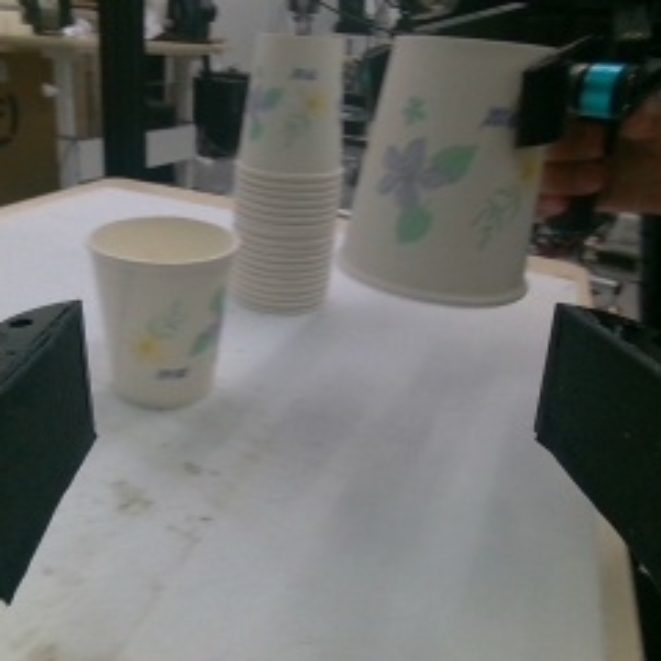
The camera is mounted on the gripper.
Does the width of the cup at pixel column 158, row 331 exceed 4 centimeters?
yes
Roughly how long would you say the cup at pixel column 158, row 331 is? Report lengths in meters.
0.10
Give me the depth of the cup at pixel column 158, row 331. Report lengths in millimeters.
274
